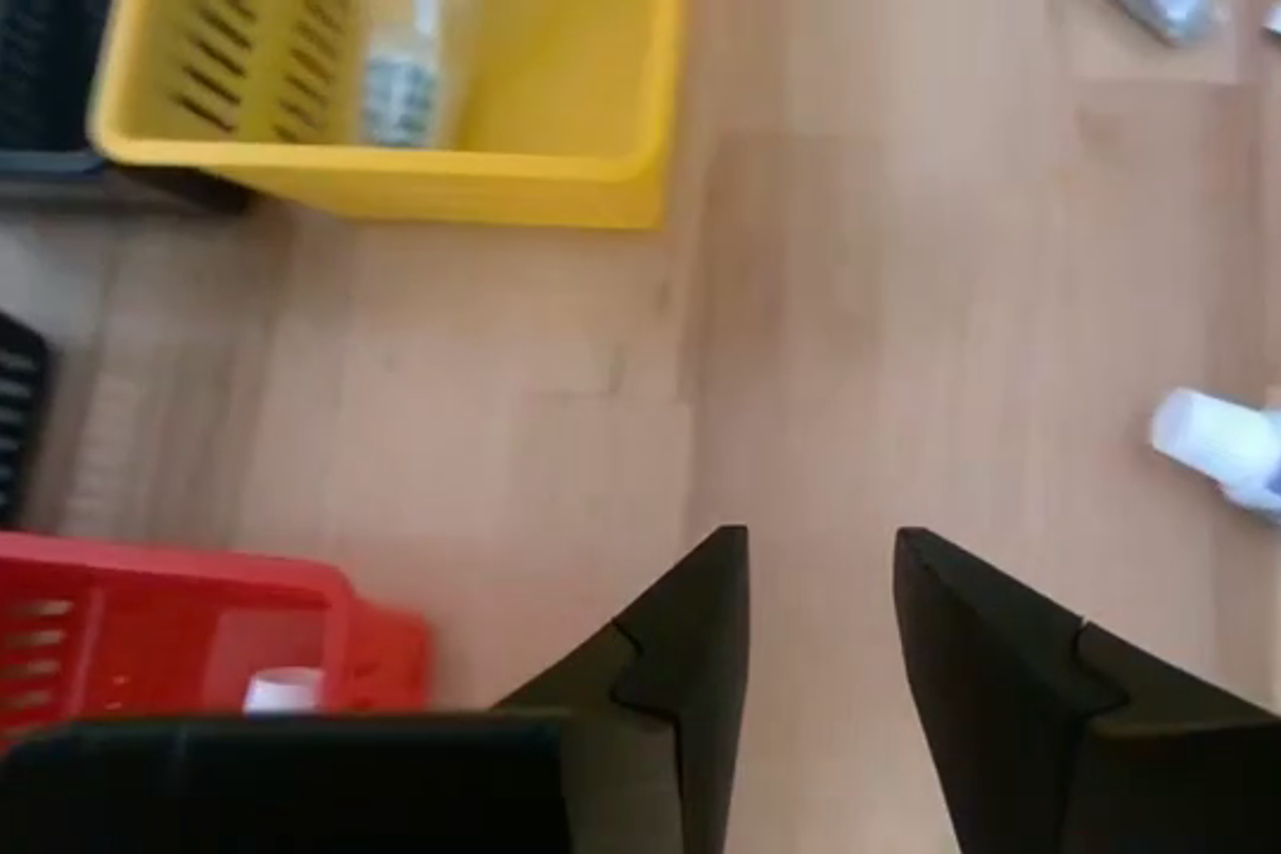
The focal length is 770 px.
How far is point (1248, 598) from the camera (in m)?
0.18
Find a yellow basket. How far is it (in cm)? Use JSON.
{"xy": [231, 72], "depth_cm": 17.4}
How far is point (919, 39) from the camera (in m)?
0.20
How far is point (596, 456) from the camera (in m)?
0.19
